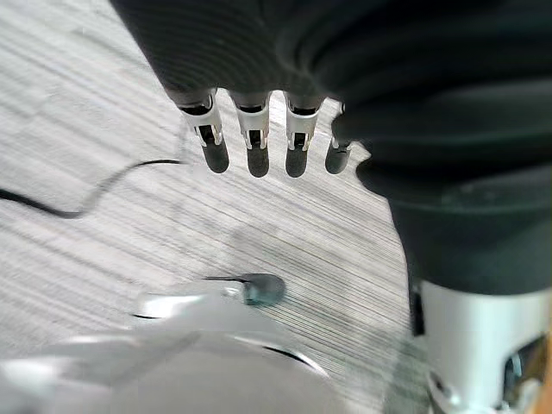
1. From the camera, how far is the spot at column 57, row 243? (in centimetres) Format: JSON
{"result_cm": 48.1}
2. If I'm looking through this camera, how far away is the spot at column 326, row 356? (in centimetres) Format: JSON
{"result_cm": 55.4}
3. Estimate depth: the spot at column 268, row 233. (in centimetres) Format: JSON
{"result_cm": 57.8}
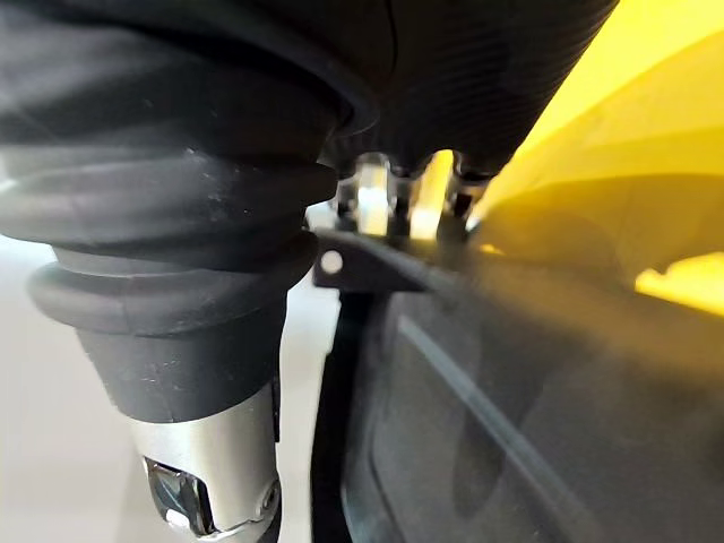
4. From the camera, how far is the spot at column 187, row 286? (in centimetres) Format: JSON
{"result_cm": 5.5}
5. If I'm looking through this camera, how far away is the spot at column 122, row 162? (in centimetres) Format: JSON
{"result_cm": 4.6}
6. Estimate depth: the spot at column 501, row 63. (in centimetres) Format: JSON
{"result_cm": 6.1}
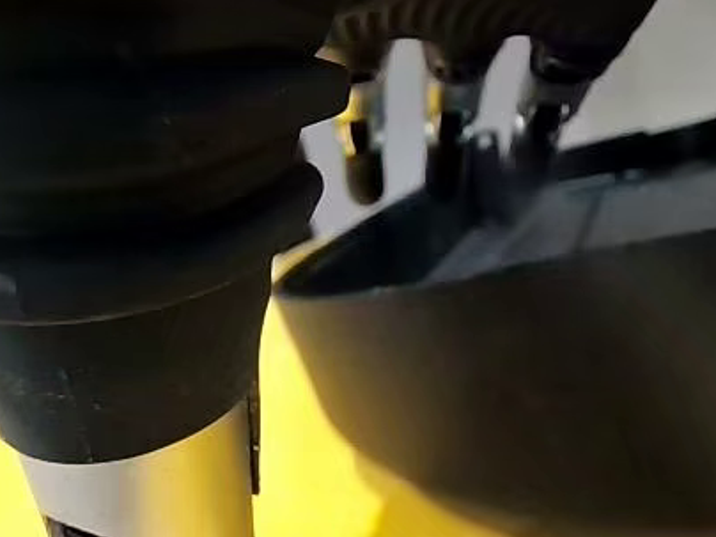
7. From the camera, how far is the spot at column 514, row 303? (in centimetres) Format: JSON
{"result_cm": 10.0}
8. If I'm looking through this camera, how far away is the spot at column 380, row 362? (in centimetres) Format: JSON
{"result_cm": 11.9}
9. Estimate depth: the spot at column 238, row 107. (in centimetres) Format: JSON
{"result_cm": 5.5}
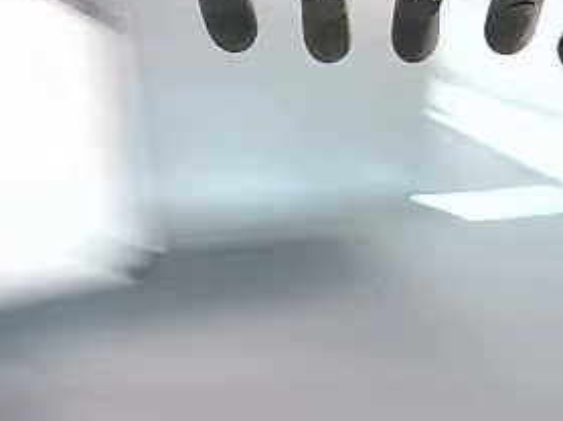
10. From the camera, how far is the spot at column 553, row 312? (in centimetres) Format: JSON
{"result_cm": 106.4}
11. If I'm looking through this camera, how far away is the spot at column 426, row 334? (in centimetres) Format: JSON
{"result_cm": 105.4}
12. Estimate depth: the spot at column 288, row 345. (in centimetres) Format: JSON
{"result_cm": 107.3}
